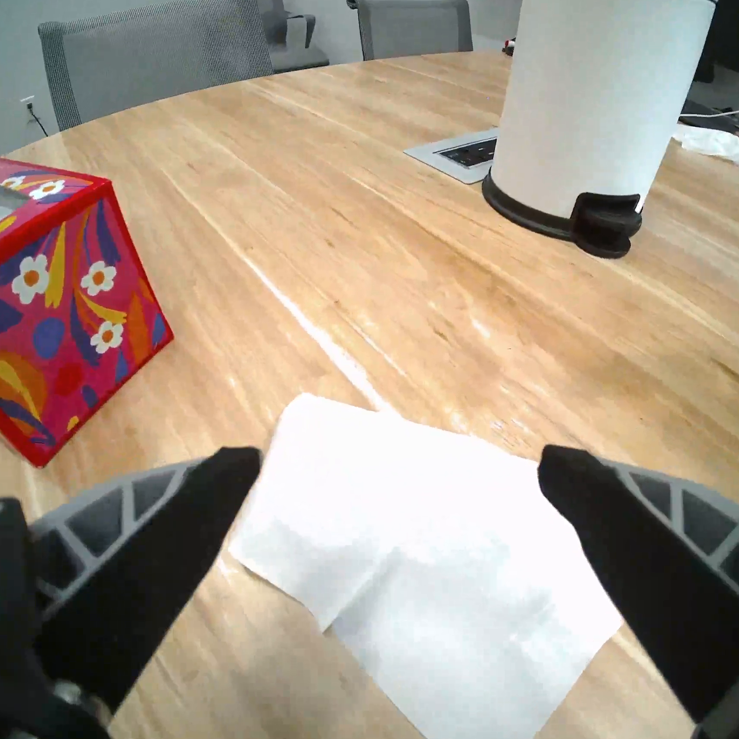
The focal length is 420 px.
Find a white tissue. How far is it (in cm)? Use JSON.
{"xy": [420, 542], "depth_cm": 19.9}
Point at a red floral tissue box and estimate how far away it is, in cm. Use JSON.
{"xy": [41, 313], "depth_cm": 18.6}
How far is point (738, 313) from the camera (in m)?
0.348
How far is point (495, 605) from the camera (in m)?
0.182
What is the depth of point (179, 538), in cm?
7.4
